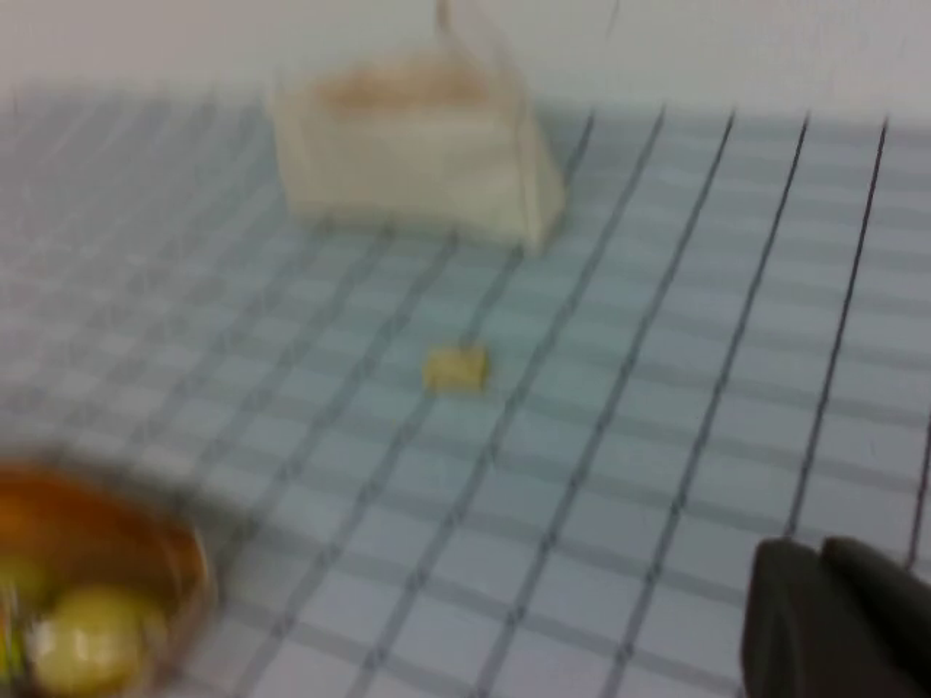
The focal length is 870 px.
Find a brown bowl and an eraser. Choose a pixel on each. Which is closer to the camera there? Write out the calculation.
Brown bowl: at (104, 576), depth ~ 43.0 cm
Eraser: at (454, 368), depth ~ 50.1 cm
Comparison: 43.0 < 50.1
Answer: brown bowl
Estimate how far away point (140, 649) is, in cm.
38.5
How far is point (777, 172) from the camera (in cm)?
58.9
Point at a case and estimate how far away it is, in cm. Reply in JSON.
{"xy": [413, 153], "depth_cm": 53.6}
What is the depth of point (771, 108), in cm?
62.6
